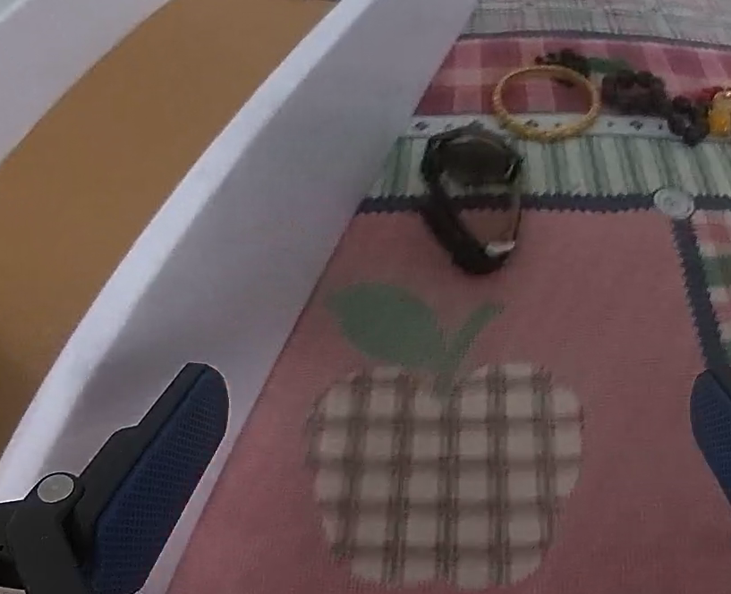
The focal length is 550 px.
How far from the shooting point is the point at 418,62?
0.982 feet

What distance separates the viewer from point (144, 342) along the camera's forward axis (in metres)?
0.154

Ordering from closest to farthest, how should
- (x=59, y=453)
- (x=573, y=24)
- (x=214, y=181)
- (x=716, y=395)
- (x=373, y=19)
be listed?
1. (x=716, y=395)
2. (x=59, y=453)
3. (x=214, y=181)
4. (x=373, y=19)
5. (x=573, y=24)

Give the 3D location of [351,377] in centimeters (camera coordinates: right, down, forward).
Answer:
(-0.6, 3.4, 23.2)

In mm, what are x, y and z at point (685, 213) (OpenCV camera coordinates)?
(165, -40, 249)

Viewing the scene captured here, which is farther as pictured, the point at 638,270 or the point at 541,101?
the point at 541,101

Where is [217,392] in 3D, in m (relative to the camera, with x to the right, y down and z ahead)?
(-0.030, 0.020, 0.109)

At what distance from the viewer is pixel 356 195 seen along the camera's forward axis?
27.5 centimetres

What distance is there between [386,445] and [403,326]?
5.5 centimetres

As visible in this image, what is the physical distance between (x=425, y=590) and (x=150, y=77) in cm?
38.3

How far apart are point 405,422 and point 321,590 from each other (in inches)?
3.00

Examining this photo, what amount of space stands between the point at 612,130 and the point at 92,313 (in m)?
0.282

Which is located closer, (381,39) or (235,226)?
(235,226)

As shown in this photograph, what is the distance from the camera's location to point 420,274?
10.03 inches

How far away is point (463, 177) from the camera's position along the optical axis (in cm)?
27.8

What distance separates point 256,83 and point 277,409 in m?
0.229

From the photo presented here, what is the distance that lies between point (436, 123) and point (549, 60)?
0.320 feet

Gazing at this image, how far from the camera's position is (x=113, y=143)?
0.341m

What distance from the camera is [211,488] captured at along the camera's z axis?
0.213m

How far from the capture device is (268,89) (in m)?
0.190

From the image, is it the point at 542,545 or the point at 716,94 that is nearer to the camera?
the point at 542,545

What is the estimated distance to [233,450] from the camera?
222mm

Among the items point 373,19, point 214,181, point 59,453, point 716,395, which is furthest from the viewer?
point 373,19
